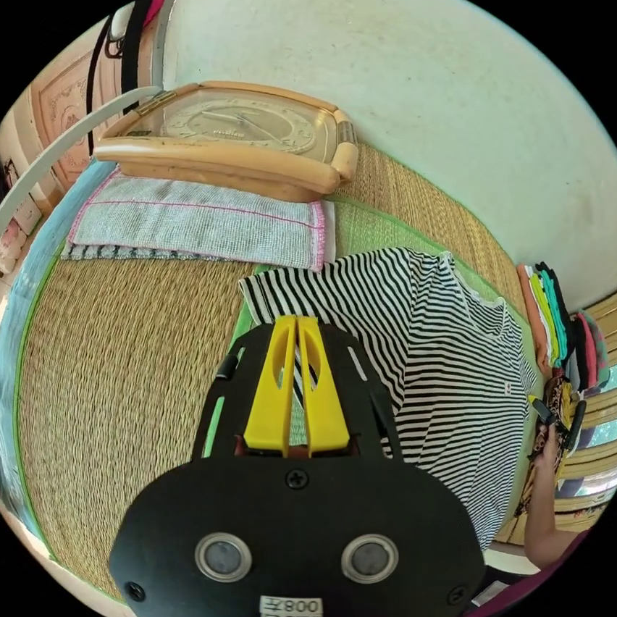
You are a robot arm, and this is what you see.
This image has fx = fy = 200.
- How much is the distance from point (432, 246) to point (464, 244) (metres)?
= 0.175
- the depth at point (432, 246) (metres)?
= 0.350
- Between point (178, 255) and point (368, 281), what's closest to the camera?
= point (178, 255)
